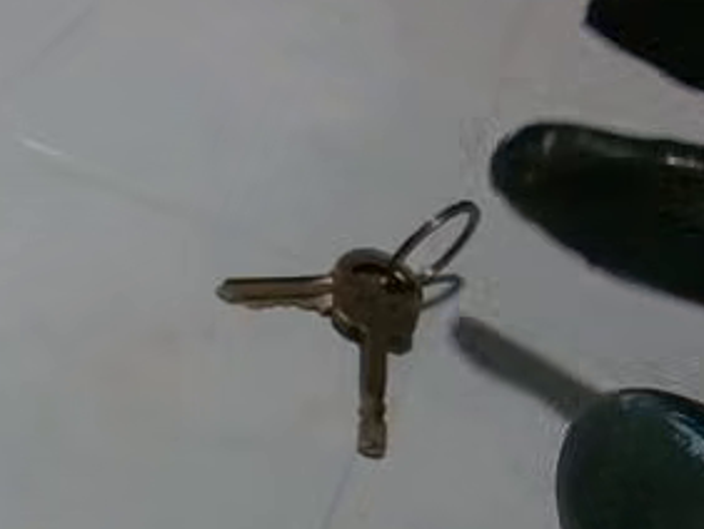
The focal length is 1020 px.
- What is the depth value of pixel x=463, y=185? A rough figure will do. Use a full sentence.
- Looking through the camera, pixel x=463, y=185 is about 0.27 m away.
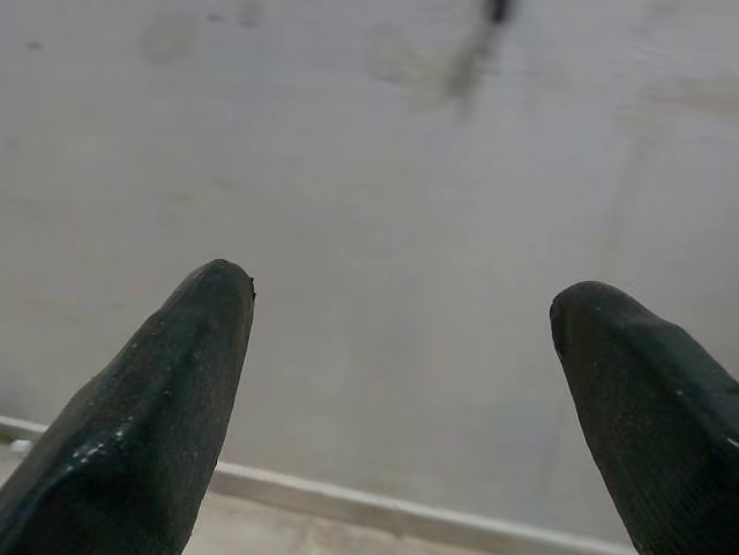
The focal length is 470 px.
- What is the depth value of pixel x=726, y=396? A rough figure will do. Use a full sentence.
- Looking through the camera, pixel x=726, y=396 is about 0.06 m away.
